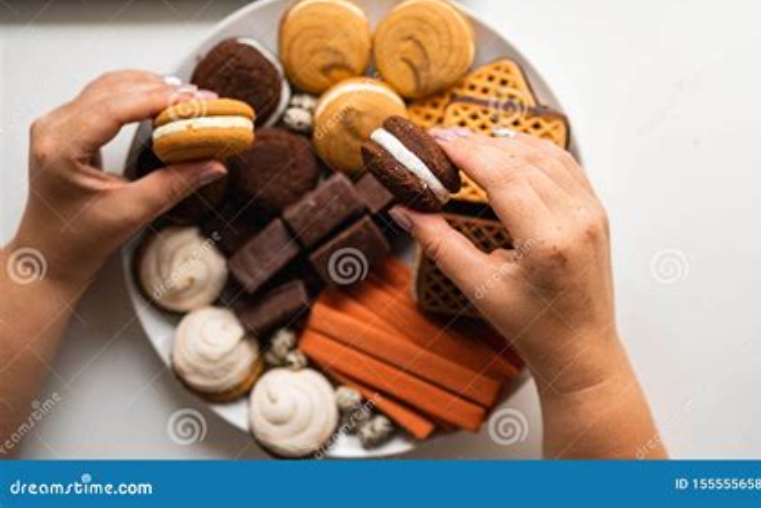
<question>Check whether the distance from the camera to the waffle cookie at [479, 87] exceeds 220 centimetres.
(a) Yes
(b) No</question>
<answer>b</answer>
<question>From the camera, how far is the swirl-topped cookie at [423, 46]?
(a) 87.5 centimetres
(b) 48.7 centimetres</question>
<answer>a</answer>
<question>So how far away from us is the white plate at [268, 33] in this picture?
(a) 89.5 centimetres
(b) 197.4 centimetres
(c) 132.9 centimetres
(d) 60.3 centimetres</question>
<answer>a</answer>
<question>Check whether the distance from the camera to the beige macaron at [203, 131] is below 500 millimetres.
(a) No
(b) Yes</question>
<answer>a</answer>
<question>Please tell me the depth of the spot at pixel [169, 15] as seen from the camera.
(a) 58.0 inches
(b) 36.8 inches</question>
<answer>b</answer>
